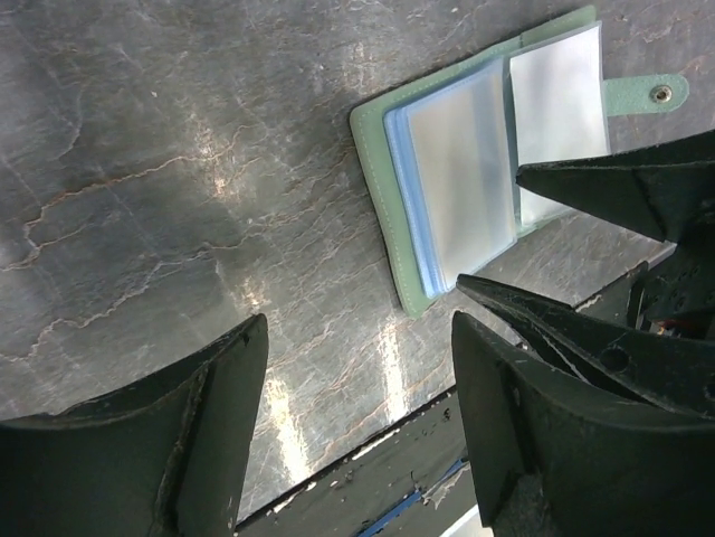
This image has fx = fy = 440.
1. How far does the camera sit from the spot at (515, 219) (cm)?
23.6cm, roughly.
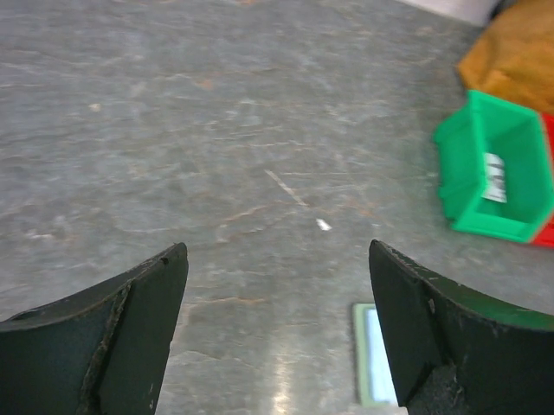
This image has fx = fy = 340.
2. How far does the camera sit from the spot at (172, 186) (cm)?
36.7cm, roughly.
